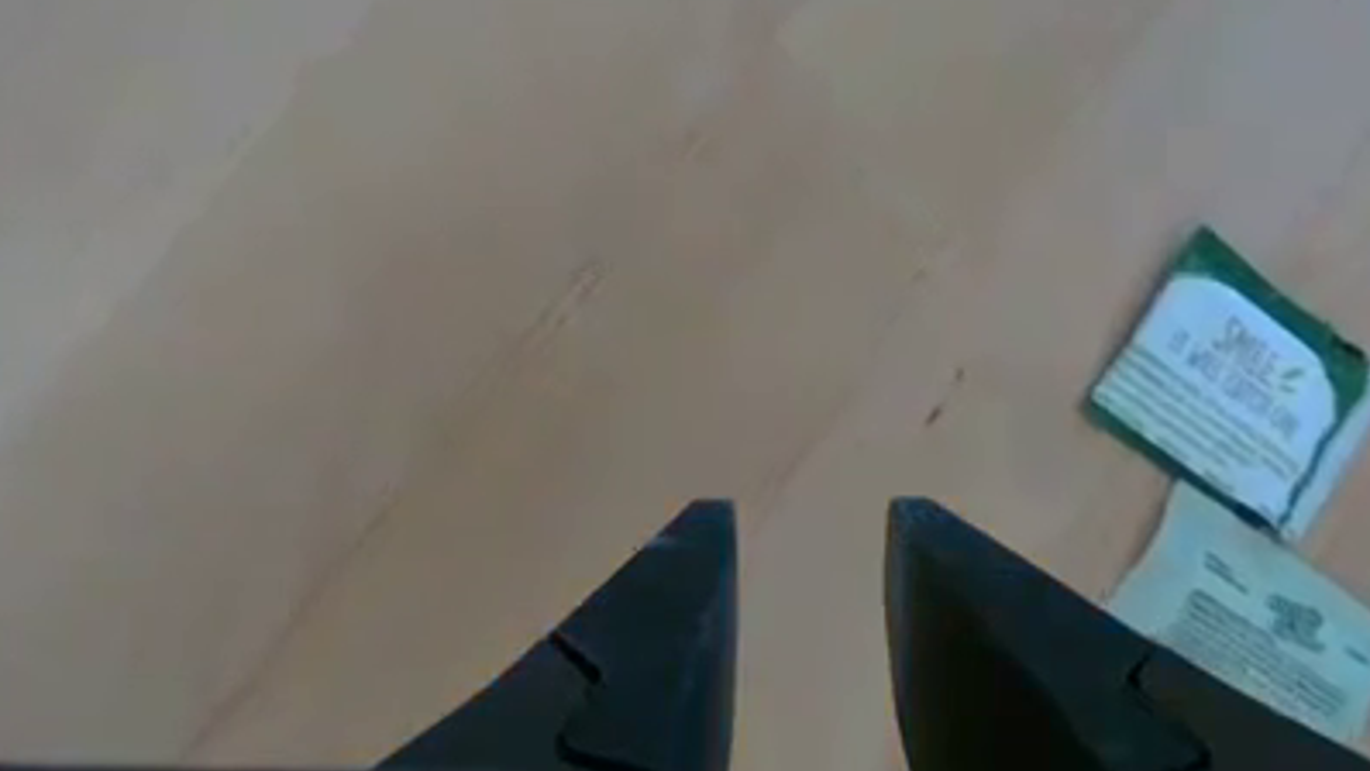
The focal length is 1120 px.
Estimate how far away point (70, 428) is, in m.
0.15
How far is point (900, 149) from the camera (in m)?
0.18
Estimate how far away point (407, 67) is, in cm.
16.1
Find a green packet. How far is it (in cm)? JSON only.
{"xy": [1240, 394], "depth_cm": 19.8}
